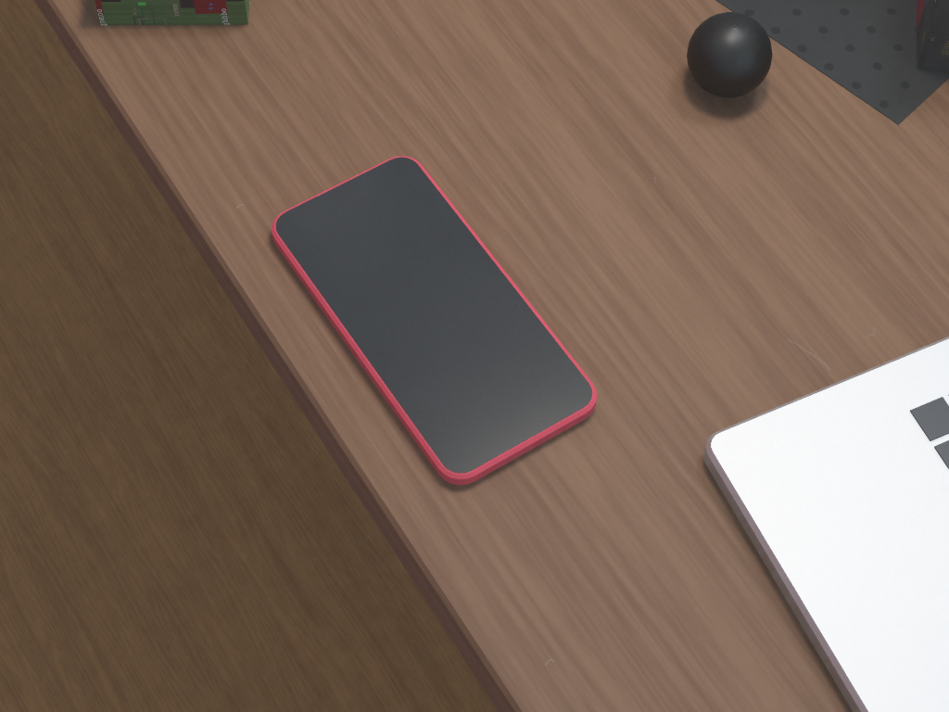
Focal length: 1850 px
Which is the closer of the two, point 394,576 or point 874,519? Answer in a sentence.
Depth-wise, of point 394,576 and point 874,519, the nearer is point 874,519.

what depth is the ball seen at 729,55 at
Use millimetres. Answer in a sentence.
The ball seen at 729,55 sits 849mm from the camera.

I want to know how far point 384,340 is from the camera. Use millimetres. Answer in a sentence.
Along the camera's viewing axis, point 384,340 is 798mm out.

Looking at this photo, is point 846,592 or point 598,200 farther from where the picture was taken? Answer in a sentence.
When point 846,592 and point 598,200 are compared by camera distance, the farther is point 598,200.

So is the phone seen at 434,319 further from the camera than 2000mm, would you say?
No.

